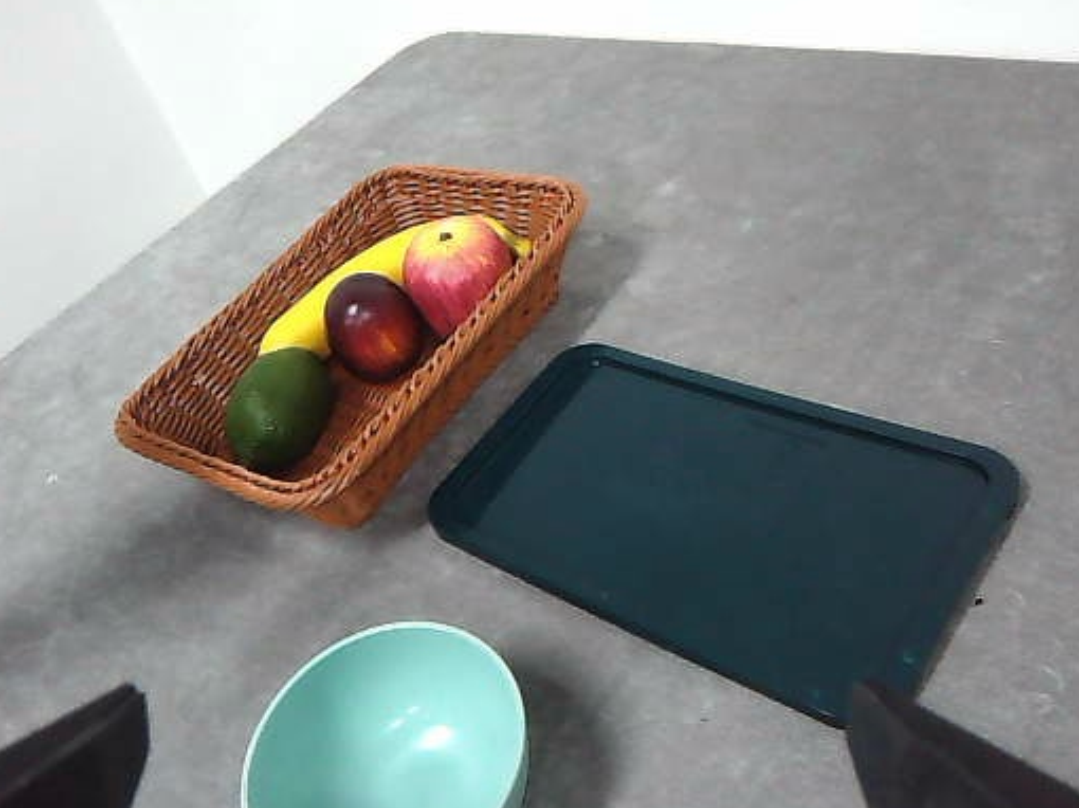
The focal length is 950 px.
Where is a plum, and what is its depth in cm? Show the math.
Pixel: (371, 324)
Edge pixels: (339, 361), (405, 295)
Size in pixels = √((405 − 339)² + (361 − 295)²) = 93 px
True size ≈ 5.9 cm
Distance from the camera = focal length × true size ÷ size in pixels = 950 × 5.9 ÷ 93 = 60.3 cm
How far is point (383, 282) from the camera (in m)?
0.593
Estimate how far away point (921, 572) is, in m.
0.431
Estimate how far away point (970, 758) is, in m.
0.098
